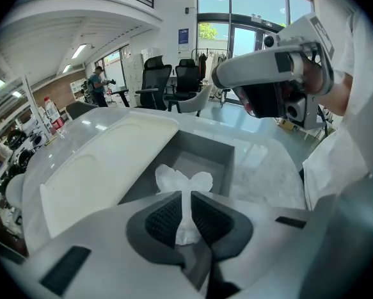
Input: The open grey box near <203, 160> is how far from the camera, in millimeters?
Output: Approx. 199mm
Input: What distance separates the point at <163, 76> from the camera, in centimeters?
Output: Approx. 99.1cm
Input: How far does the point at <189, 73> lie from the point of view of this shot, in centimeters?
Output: Approx. 172.0cm
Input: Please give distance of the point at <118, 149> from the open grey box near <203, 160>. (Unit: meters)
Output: Approx. 0.156m
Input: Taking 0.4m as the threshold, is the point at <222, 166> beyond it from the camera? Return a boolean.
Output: False
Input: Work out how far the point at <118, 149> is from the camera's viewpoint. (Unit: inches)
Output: Approx. 5.1in
